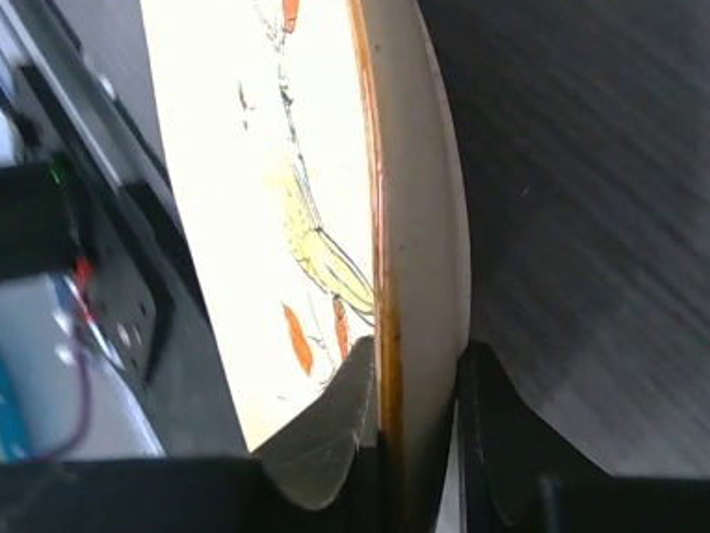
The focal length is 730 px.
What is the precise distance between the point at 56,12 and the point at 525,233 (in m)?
0.318

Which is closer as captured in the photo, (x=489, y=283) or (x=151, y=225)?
(x=489, y=283)

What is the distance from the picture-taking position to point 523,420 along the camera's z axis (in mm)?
97

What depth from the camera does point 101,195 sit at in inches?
14.45

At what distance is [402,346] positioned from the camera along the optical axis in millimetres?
104

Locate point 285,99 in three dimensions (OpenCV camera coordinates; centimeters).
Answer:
(-1.7, -4.3, 19.1)

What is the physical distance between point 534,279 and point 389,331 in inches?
2.74

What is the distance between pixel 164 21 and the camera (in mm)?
230

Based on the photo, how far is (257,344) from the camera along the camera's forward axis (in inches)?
9.32

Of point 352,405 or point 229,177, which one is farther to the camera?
point 229,177

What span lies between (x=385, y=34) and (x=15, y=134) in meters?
0.402

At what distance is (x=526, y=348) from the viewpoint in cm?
16.8

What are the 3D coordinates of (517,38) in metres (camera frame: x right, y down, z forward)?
(0.035, -0.049, 0.152)

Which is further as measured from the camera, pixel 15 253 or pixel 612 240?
pixel 15 253

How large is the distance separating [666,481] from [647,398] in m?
0.120

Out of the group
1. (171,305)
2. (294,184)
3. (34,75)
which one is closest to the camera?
(294,184)

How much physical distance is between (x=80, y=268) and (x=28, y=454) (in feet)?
1.075

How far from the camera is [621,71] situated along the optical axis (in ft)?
0.437

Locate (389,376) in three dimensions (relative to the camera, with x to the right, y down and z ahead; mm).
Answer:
(5, 15, 103)

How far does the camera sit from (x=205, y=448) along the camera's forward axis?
0.334 metres

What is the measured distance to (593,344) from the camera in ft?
0.497

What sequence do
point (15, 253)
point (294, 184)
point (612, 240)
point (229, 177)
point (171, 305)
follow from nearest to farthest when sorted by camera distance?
point (612, 240) → point (294, 184) → point (229, 177) → point (171, 305) → point (15, 253)

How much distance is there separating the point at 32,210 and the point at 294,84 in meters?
0.229
